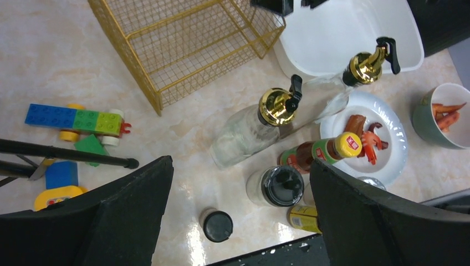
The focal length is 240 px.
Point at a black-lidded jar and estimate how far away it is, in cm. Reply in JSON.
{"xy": [275, 184], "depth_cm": 35.0}
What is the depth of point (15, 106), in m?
0.395
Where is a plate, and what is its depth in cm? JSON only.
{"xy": [366, 105], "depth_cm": 52.6}
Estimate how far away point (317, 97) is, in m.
0.316
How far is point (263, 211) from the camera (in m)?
0.449
